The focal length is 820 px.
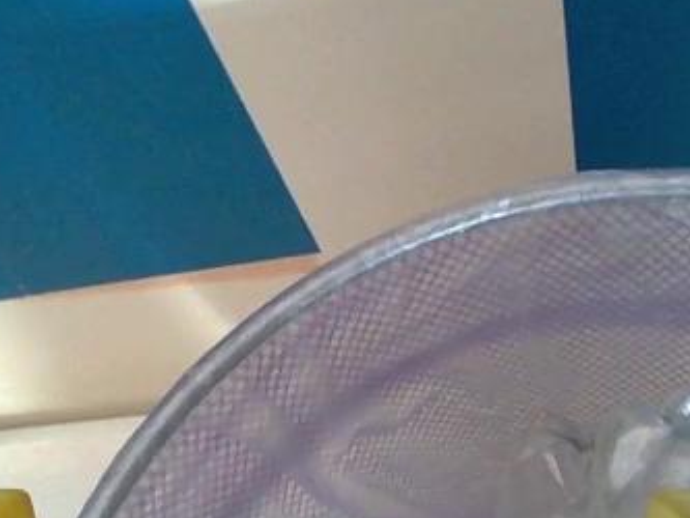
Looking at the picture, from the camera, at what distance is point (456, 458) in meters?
0.258

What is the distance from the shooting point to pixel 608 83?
30.5cm

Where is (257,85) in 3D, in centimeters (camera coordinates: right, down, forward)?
(-3.3, -6.6, 30.8)

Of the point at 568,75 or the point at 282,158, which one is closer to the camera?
the point at 568,75

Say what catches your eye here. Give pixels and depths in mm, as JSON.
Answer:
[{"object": "bin", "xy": [291, 344], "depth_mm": 206}]

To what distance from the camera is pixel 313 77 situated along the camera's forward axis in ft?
1.000

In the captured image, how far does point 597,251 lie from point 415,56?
11.8 cm

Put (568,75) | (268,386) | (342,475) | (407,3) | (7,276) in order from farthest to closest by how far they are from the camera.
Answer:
1. (7,276)
2. (568,75)
3. (407,3)
4. (342,475)
5. (268,386)

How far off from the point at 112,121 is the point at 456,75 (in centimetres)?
13.8

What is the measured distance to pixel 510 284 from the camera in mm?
219

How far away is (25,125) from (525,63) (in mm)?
200

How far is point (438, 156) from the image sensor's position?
0.341 meters

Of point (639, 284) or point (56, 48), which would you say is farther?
point (56, 48)

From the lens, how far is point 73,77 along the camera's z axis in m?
0.307

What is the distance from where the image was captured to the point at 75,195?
0.367 meters

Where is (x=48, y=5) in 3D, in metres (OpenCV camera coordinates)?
(-0.103, -0.088, 0.278)

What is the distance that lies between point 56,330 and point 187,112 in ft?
0.673

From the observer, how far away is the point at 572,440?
0.844 feet
